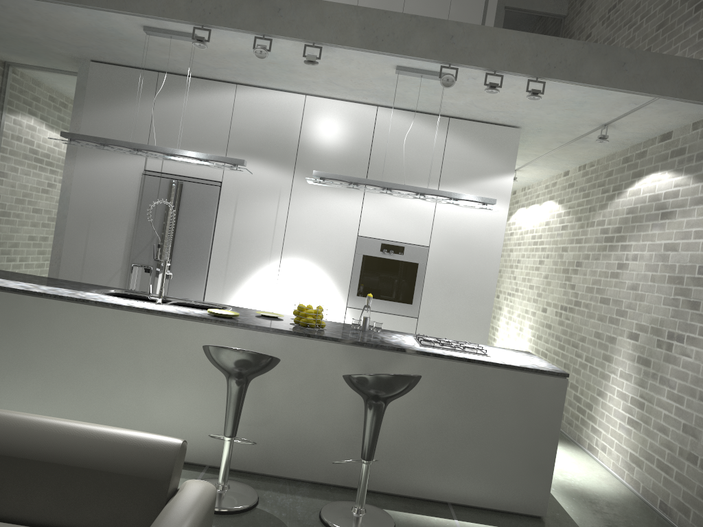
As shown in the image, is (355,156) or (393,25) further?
(355,156)

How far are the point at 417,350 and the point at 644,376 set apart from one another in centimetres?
225

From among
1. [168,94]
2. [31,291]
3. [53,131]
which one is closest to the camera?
[31,291]

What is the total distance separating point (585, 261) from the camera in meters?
6.64

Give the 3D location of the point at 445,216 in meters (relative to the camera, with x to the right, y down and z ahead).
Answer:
(0.91, -0.45, 5.88)

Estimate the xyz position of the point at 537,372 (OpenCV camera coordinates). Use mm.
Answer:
(1219, 714, 3996)

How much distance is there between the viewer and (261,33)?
4357 millimetres

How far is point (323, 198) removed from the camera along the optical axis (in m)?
5.87

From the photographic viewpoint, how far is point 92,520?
7.36ft

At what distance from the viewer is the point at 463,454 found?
4005 mm

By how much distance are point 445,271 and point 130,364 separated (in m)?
3.08

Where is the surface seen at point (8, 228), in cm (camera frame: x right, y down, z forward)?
(-367, -38, 652)

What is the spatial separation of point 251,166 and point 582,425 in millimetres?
4145

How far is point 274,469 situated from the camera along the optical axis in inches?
158

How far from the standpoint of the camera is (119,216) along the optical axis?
5.87 metres

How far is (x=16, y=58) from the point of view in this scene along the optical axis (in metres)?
6.29

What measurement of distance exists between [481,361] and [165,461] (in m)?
2.29

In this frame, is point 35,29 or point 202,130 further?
point 202,130

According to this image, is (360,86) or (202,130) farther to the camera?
(202,130)

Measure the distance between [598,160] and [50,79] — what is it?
6.00m

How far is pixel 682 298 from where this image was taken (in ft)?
15.2

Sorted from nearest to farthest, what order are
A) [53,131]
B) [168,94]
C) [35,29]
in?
1. [35,29]
2. [168,94]
3. [53,131]

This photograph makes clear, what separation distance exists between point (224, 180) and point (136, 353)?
2.35 m
